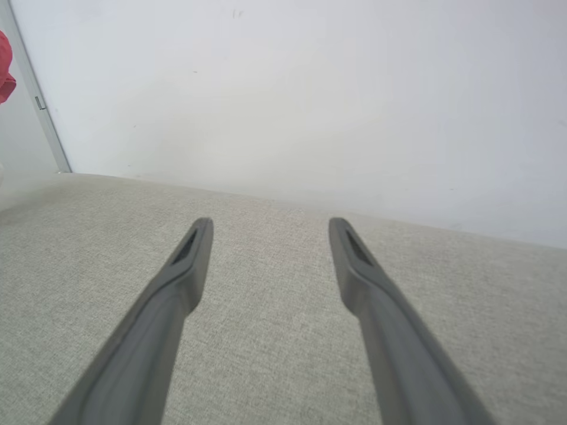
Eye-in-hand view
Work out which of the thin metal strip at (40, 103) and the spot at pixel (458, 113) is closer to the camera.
spot at pixel (458, 113)
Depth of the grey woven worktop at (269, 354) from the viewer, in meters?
0.183
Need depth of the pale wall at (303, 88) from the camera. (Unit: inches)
19.4
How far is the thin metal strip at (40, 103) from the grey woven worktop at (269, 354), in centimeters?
96.1
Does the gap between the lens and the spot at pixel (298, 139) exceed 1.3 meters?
no
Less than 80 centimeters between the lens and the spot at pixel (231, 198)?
yes
